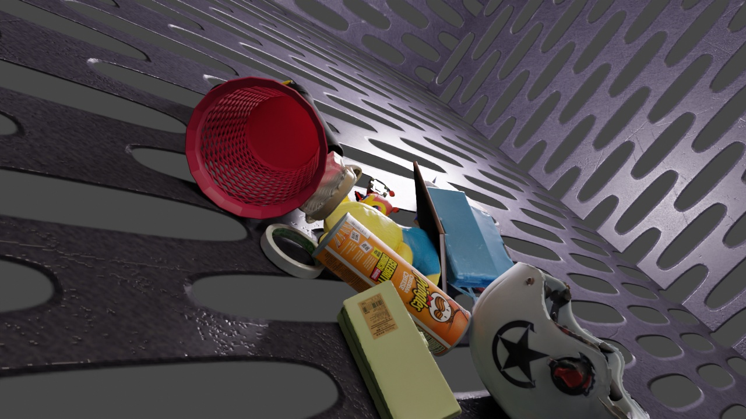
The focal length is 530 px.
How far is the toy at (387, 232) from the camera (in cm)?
83.5
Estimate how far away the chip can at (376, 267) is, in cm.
71.2
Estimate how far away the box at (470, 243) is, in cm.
97.7
